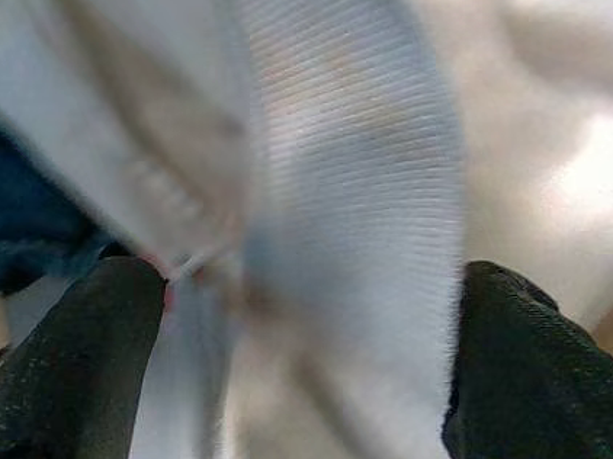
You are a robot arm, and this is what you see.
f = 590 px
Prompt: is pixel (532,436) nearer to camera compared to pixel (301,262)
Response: yep

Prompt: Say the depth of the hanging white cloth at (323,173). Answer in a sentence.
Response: The depth of the hanging white cloth at (323,173) is 8.6 centimetres.

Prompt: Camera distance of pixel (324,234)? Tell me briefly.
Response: From the lens, pixel (324,234) is about 9.1 centimetres away.

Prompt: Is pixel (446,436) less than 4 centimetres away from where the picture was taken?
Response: nope

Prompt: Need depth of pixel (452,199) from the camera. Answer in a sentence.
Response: From the look of it, pixel (452,199) is 8.0 centimetres from the camera.

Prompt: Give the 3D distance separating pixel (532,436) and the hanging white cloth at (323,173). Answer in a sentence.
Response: The real-world distance between pixel (532,436) and the hanging white cloth at (323,173) is approximately 4.3 centimetres.

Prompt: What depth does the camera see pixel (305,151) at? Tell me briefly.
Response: From the lens, pixel (305,151) is about 8.7 centimetres away.

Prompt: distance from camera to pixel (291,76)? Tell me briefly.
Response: Along the camera's viewing axis, pixel (291,76) is 8.4 centimetres out.

